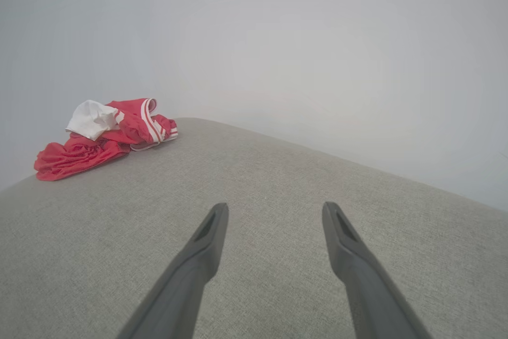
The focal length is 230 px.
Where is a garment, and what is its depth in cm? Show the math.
Pixel: (137, 130)
Opposite edges: (88, 100), (109, 159)
Span in pixels = sqrt((109 - 88)^2 + (159 - 100)^2) = 63 px
True span ≈ 10.5 cm
Distance = focal length * true span / span in pixels = 230 * 10.5 / 63 = 38.3 cm
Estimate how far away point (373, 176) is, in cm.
37.0
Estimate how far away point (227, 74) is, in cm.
66.9
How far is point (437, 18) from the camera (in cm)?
37.8
